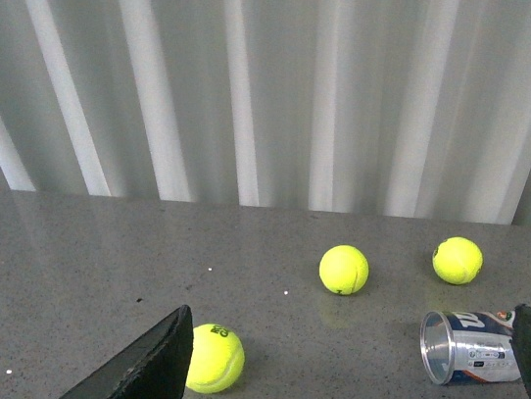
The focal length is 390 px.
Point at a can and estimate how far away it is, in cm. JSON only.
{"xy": [464, 346], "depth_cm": 39.0}
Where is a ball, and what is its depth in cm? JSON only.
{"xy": [217, 366], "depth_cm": 36.7}
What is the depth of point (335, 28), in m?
0.579
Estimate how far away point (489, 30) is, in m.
0.584
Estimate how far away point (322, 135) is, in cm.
67.2
